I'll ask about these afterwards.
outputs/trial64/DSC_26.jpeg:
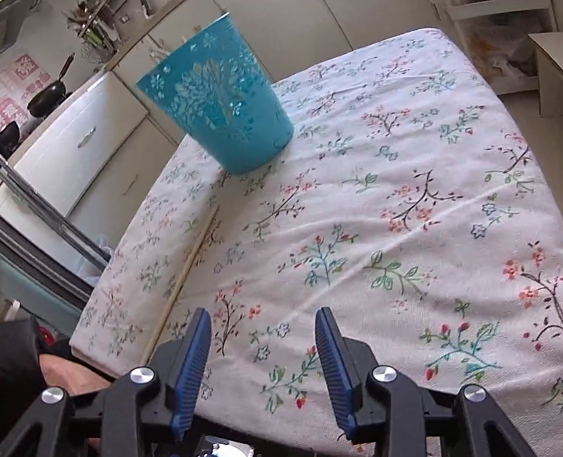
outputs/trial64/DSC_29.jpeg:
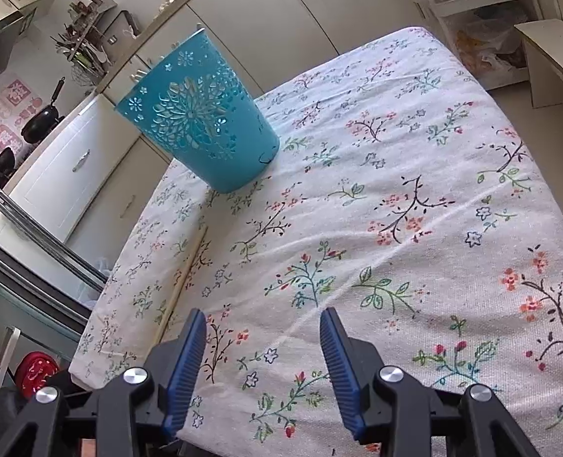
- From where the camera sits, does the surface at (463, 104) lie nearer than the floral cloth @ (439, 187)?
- No
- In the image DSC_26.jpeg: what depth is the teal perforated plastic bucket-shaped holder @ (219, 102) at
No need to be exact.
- 28 cm
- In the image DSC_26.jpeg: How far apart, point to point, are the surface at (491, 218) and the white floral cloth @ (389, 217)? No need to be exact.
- 7 cm
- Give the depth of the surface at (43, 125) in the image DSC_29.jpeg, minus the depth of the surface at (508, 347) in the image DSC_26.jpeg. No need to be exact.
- 111 cm
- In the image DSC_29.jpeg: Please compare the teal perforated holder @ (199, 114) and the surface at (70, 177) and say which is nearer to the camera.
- The teal perforated holder @ (199, 114)
